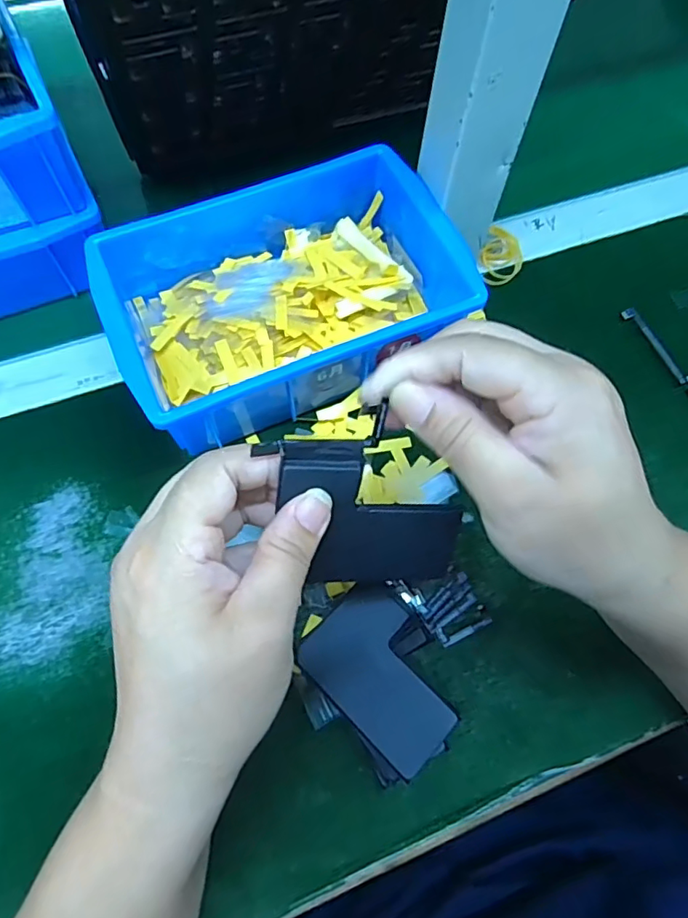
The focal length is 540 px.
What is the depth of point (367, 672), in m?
0.257
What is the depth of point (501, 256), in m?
0.390
